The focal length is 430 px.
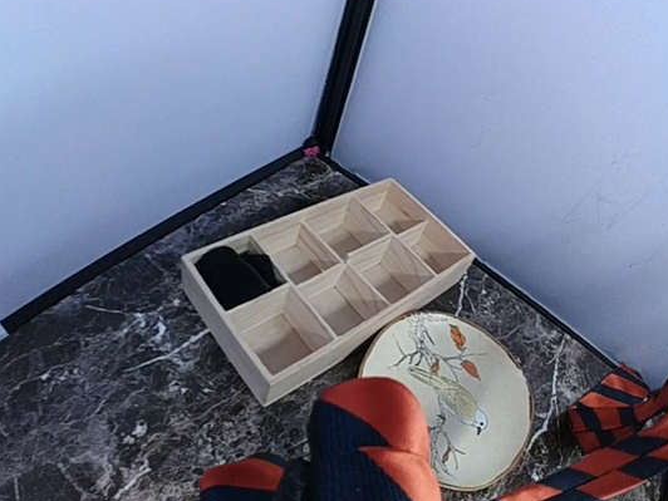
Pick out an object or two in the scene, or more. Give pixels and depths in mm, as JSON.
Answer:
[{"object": "bird plate", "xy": [421, 368], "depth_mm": 440}]

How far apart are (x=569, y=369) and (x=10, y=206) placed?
664 mm

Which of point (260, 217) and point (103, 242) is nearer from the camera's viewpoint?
point (103, 242)

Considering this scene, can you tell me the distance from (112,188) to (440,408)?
1.369ft

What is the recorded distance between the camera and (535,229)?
58.4cm

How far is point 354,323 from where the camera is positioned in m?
0.47

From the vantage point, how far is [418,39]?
1.796ft

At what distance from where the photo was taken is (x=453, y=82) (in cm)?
55.1

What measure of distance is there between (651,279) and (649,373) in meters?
0.18

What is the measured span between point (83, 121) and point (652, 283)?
721 millimetres

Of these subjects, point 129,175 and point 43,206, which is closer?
point 43,206

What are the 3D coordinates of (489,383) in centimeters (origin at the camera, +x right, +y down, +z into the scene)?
(17.3, 14.7, 44.3)

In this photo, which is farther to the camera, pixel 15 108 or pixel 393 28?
pixel 393 28

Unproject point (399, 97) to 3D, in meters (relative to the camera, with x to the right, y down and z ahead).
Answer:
(0.100, -0.228, 0.614)

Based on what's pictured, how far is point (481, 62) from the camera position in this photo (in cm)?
51.4

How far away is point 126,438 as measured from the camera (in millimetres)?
324

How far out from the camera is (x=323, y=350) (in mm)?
378

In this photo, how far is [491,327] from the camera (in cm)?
51.6
